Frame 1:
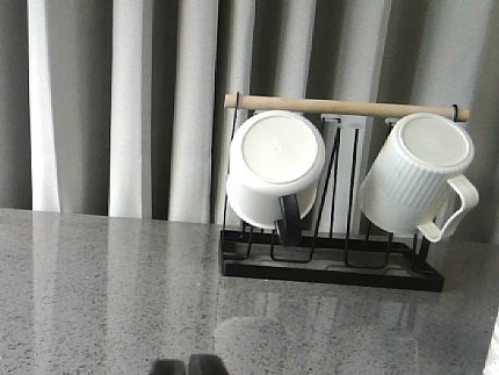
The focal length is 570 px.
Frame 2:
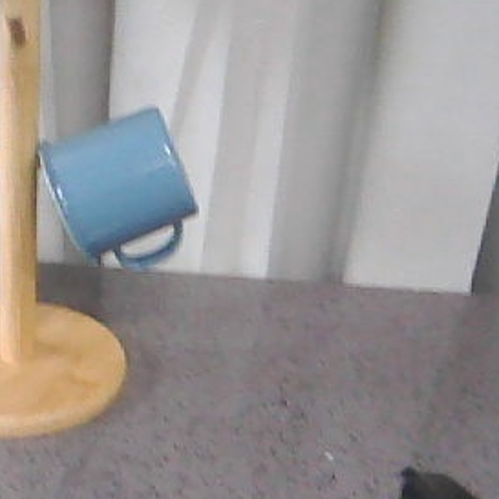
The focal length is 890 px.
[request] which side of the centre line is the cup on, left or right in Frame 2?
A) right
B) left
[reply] B
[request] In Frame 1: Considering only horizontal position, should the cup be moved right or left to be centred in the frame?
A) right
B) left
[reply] B
